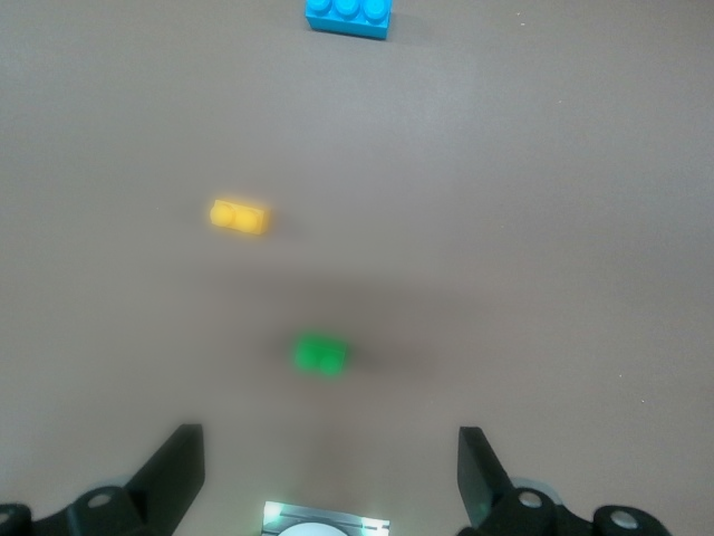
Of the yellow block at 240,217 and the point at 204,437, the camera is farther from the point at 204,437.
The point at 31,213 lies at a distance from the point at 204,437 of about 39.1 cm.
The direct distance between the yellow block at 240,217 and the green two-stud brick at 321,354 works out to 20.3 cm.
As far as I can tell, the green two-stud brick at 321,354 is 56.5 cm from the camera.
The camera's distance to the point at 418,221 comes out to 56.5 cm.
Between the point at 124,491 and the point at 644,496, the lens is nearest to the point at 124,491.
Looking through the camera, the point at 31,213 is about 57.5 cm away.
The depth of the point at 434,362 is 60.7 cm.
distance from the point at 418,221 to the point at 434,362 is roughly 19.8 cm
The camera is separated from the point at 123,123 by 54.7 cm.
